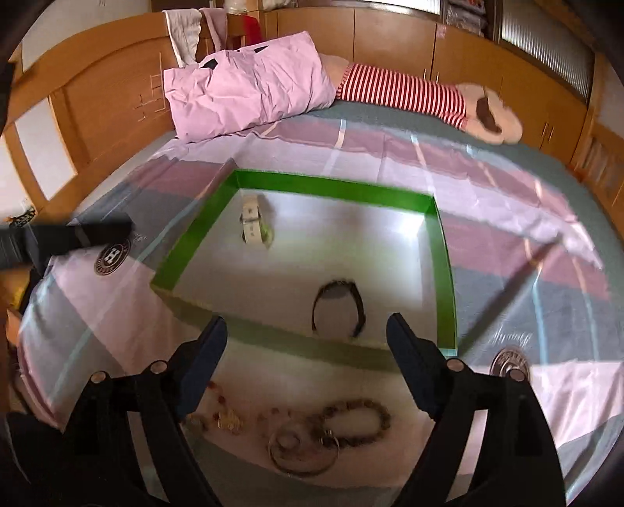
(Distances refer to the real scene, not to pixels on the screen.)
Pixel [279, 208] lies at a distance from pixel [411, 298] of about 8.6 inches.
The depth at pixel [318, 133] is 22.0 inches.
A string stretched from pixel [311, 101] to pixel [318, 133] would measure 7.6 inches.
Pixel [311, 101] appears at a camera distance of 25.5 inches.
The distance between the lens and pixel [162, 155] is 20.2 inches.
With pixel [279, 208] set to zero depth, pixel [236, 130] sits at 9.2 inches.
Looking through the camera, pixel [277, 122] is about 24.7 inches away.
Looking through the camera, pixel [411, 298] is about 10.1 inches away.
